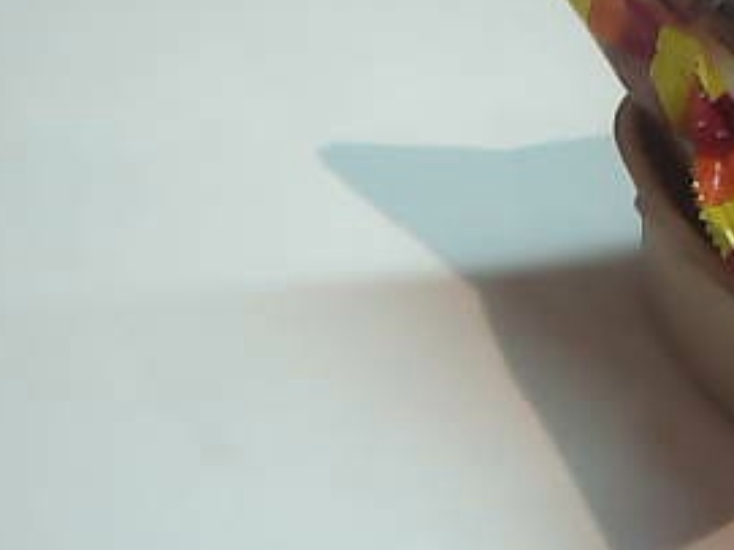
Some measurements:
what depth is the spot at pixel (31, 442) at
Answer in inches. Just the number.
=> 10.2
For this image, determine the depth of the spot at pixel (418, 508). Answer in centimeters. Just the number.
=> 25.9
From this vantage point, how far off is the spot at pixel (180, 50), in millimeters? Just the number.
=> 378
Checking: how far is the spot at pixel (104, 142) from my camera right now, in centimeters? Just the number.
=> 33.9
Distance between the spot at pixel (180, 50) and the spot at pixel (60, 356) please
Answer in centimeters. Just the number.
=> 13.3
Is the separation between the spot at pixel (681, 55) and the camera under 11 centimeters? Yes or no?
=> No
